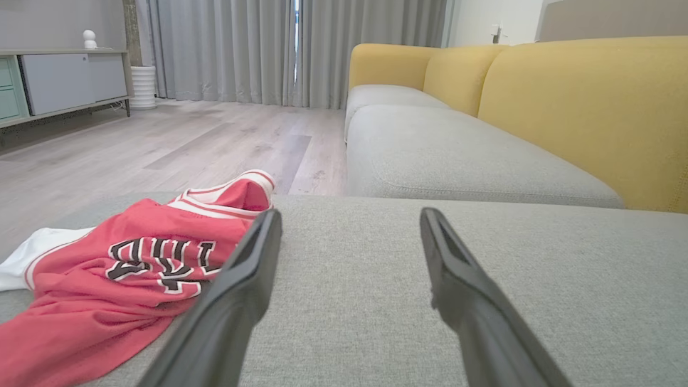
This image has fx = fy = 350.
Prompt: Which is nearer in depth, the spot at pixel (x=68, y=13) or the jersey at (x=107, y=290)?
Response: The jersey at (x=107, y=290) is the nearer one.

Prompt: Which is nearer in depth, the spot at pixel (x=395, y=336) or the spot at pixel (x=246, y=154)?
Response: The spot at pixel (x=395, y=336) is the nearer one.

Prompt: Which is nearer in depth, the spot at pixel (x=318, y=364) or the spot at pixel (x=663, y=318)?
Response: The spot at pixel (x=318, y=364) is the nearer one.

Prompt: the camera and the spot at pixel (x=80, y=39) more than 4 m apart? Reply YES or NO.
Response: NO

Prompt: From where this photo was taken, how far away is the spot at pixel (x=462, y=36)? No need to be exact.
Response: About 2.94 m from the camera.

